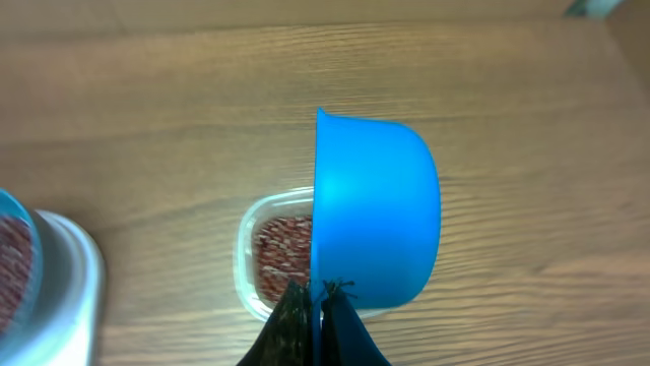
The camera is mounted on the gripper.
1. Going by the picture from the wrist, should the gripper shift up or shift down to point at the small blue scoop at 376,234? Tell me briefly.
Direction: up.
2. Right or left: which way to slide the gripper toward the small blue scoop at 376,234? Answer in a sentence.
The answer is right.
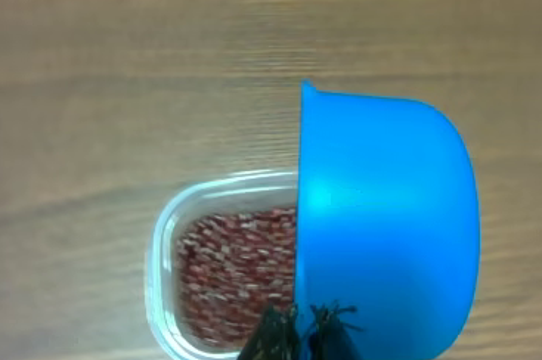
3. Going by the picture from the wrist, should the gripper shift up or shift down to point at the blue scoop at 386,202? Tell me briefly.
Direction: up.
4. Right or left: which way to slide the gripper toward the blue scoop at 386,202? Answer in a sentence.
The answer is right.
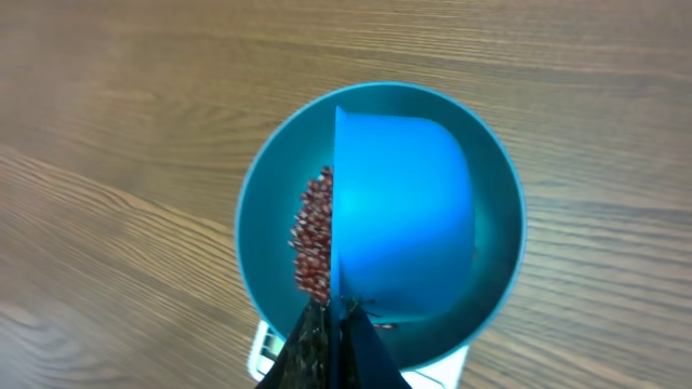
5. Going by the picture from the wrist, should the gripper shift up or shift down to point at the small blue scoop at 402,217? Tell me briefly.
Direction: up.
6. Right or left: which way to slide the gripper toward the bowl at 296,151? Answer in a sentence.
The answer is left.
